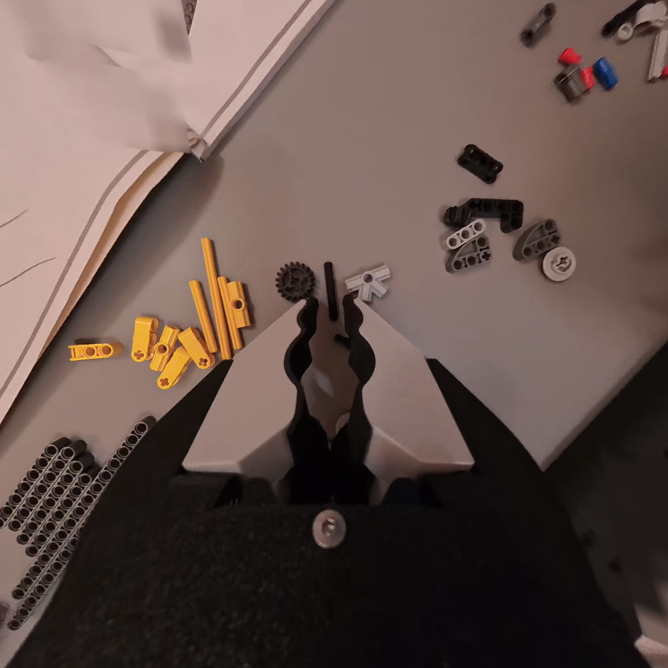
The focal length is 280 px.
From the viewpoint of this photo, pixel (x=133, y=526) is 5.3 centimeters away.
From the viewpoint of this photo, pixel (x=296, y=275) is 14.9 centimeters away.
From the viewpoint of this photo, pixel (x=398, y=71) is 14.8 centimeters away.
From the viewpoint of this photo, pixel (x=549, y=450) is 17.0 centimeters away.
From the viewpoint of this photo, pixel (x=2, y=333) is 13.6 centimeters away.
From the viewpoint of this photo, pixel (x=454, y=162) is 15.4 centimeters away.
